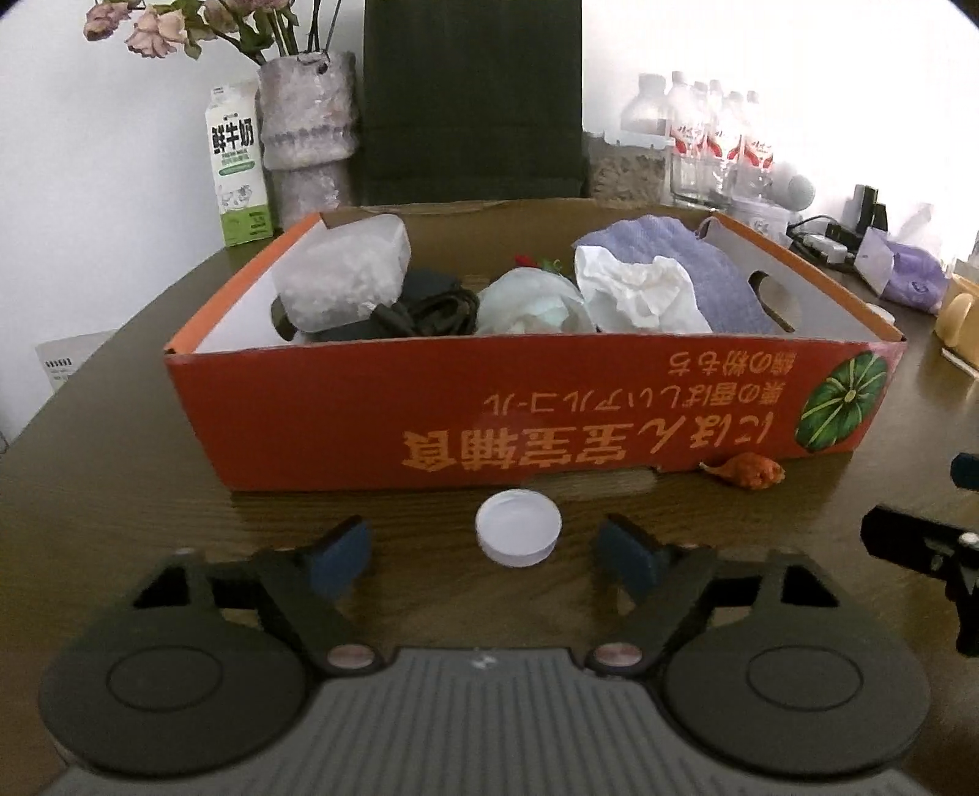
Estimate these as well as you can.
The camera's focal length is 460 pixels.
[request] What's the distance between the orange scrap @ (748, 472) and the counter @ (153, 490)?
A: 0.43 m
B: 0.19 m
C: 0.28 m
[reply] C
[request] What is the depth value of the white cap @ (517, 530)?
A: 0.26 m
B: 0.10 m
C: 0.16 m
D: 0.43 m
[reply] C
[request] How much jaw opening does the white cap @ (517, 530) require in metres? A rough figure will do.
[reply] 0.03 m.
[request] The orange scrap @ (748, 472) — depth?
A: 0.37 m
B: 0.08 m
C: 0.18 m
[reply] C
[request] In three-dimensional space, how far apart are the white cap @ (517, 530) and the red box @ (521, 417)?
A: 0.01 m
B: 0.02 m
C: 0.04 m
D: 0.03 m
[reply] C
[request] Which is the more distant of the counter @ (153, 490) and the red box @ (521, 417)?
A: the counter
B: the red box
[reply] A
